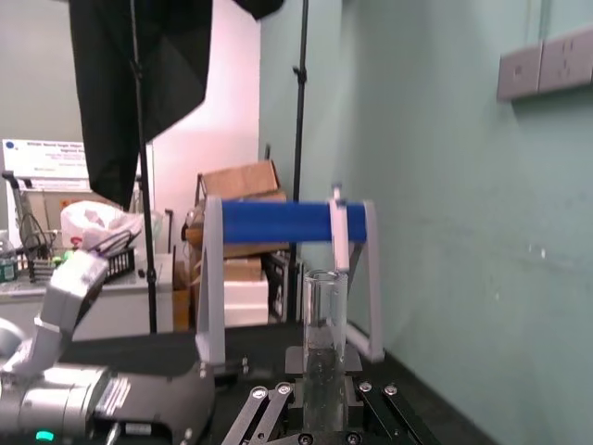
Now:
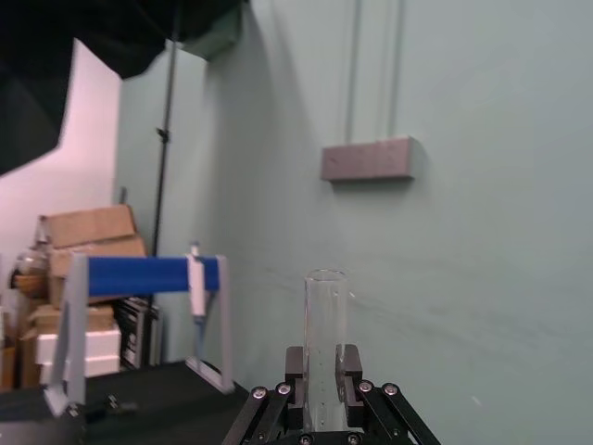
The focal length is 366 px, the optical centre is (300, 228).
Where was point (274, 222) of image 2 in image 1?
[429, 163]
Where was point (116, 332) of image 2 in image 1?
[265, 283]
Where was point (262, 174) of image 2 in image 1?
[413, 107]
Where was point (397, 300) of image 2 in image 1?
out of view
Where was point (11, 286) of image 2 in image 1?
[183, 239]
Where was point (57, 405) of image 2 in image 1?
[204, 352]
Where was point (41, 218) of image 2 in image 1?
[199, 176]
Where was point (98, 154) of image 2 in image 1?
[244, 114]
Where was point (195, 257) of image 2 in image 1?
[337, 201]
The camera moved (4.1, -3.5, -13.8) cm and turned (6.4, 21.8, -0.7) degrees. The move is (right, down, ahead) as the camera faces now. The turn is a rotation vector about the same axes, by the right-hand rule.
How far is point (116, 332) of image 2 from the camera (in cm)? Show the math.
Same point in image 1: (265, 283)
Lens distortion: small
Corrected for the turn = (265, 283) rotated by (-6.4, -21.8, 0.7) degrees = (107, 334)
Disparity in x = 107 − 116 = -9 px, too small to triangulate
Estimated depth ≈ 167.8 cm
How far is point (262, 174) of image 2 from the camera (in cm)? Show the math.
Same point in image 1: (413, 107)
Lens distortion: small
Corrected for the turn = (413, 107) rotated by (-6.4, -21.8, 0.7) degrees = (270, 156)
Disparity in y = 156 − 174 = -18 px
Pixels from centre = 156 − 228 = -72 px
Depth = (focal length × move down − pixels from centre × move ahead) ÷ disparity = (366 × (-3.5) − (-72) × (-13.8)) ÷ (-18) = (-1281 − 993.6) ÷ (-18) = -2274.6 ÷ (-18) = 126.4 cm
